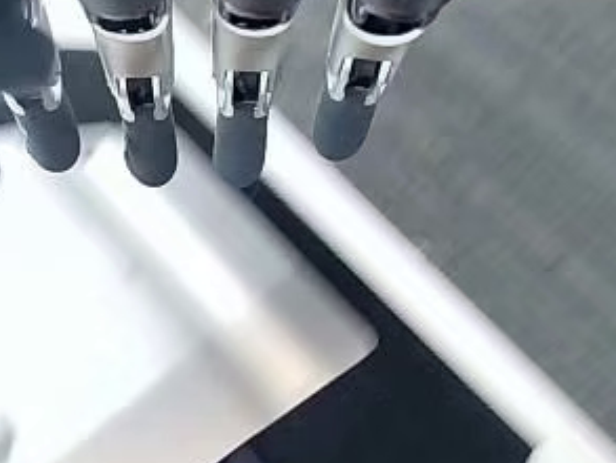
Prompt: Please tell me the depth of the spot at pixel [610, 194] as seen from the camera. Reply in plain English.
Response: In this image, the depth of the spot at pixel [610, 194] is roughly 0.650 metres.

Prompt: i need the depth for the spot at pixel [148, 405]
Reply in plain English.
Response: The camera is separated from the spot at pixel [148, 405] by 0.364 metres.

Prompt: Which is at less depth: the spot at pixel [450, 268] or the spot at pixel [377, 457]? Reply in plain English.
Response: Looking at the spot at pixel [450, 268] and the spot at pixel [377, 457], what sits nearer the lens is the spot at pixel [377, 457].

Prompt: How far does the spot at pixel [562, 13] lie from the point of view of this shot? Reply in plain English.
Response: The camera is separated from the spot at pixel [562, 13] by 0.640 metres.

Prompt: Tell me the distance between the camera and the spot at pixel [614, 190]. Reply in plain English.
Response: The z-distance from the camera to the spot at pixel [614, 190] is 0.649 metres.

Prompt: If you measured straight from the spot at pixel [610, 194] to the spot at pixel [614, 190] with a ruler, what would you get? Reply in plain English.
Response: The 3D distance between the spot at pixel [610, 194] and the spot at pixel [614, 190] comes to 0.005 metres.

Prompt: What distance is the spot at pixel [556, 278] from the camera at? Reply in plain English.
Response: In this image, the depth of the spot at pixel [556, 278] is roughly 0.687 metres.

